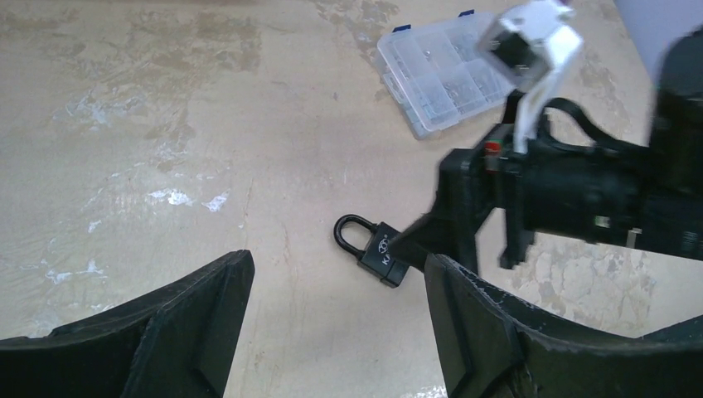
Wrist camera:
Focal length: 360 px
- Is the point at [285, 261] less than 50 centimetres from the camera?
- Yes
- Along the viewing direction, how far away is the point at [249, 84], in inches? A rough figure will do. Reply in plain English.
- The distance between the lens and the point at [249, 84] is 16 inches.
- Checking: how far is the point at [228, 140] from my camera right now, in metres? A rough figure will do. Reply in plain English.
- Relative to the camera, the point at [228, 140] sits at a depth of 0.38 metres.
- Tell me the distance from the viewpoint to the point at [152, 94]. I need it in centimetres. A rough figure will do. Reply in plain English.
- The distance from the camera to the point at [152, 94] is 37 centimetres.
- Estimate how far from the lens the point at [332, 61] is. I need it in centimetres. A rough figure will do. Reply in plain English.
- From the viewpoint of this photo, the point at [332, 61] is 45 centimetres away.
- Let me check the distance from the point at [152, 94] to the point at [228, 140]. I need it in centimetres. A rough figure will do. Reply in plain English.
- The direct distance between the point at [152, 94] and the point at [228, 140] works out to 9 centimetres.
